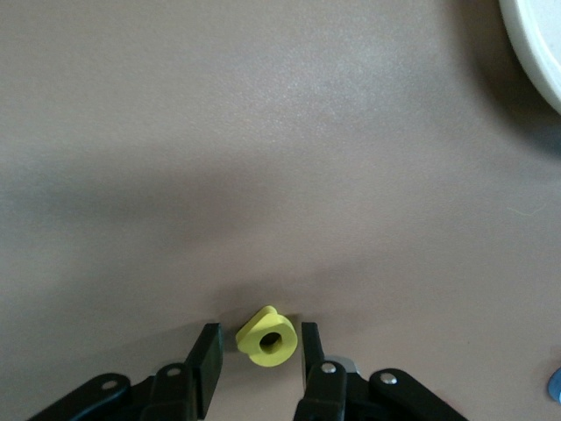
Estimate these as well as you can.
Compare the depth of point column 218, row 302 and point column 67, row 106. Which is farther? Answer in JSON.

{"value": "point column 218, row 302"}

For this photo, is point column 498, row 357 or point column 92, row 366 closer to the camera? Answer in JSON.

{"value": "point column 92, row 366"}

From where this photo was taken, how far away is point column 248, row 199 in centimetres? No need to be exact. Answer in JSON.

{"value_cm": 15}

